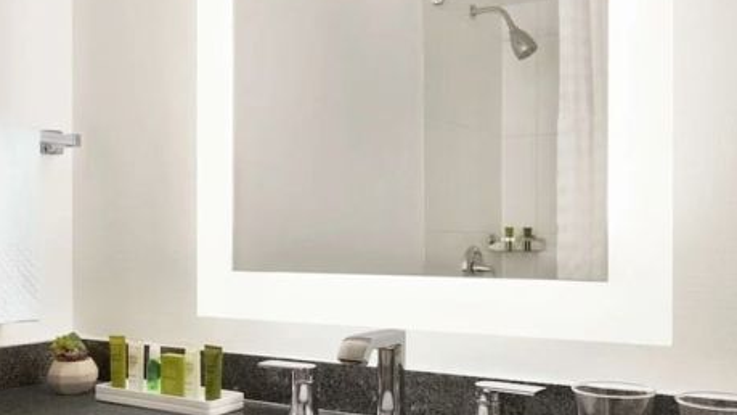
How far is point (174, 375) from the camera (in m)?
1.40
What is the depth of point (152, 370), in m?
1.46
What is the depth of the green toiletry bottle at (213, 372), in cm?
137.3
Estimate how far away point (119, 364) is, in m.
1.50
